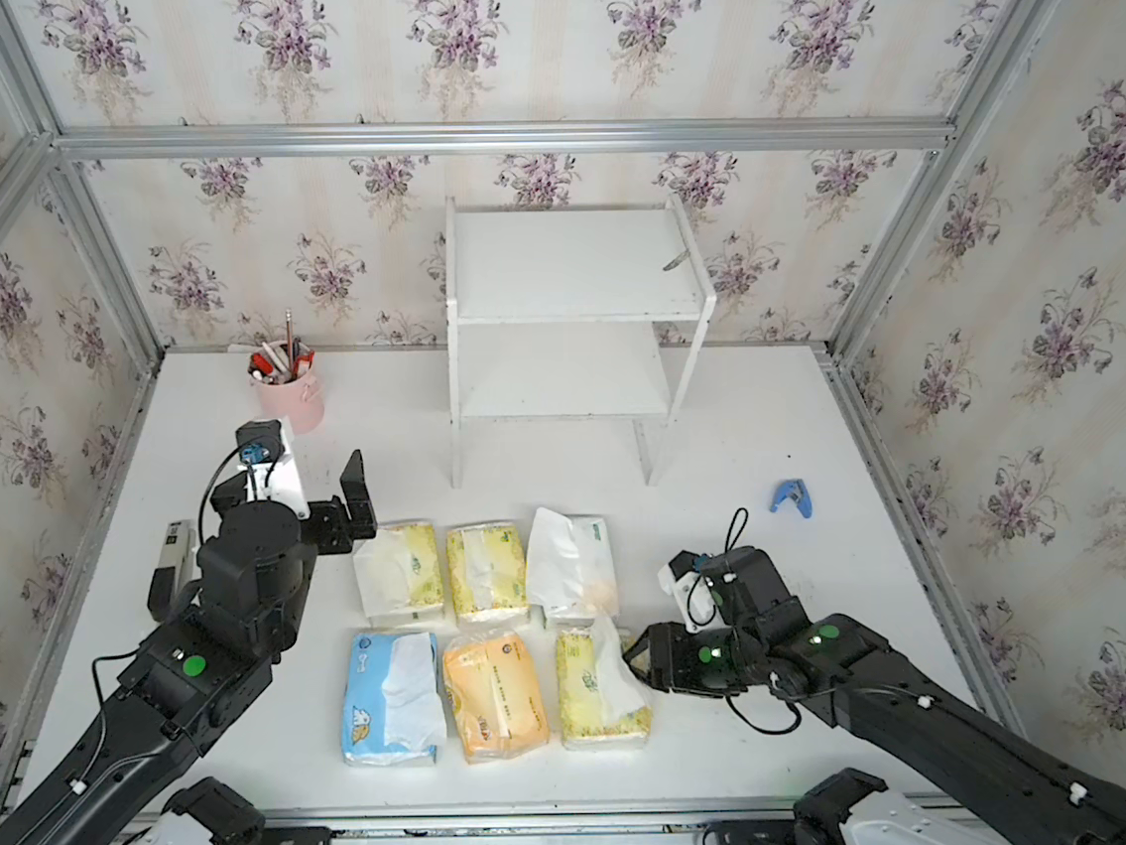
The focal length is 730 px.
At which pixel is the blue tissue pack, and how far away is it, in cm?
(393, 705), 79.3 cm
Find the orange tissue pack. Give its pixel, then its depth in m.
(492, 680), 0.841 m
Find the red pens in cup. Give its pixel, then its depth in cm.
(276, 363), 107.1 cm
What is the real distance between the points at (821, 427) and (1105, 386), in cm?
39.0
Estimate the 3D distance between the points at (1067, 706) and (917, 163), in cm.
71.1
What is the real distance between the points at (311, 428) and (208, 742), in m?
0.640
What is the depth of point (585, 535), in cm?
94.4
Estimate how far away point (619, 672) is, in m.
0.804
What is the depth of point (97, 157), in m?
0.987
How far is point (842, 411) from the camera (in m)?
1.167
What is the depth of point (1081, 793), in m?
0.447
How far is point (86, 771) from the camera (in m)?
0.459
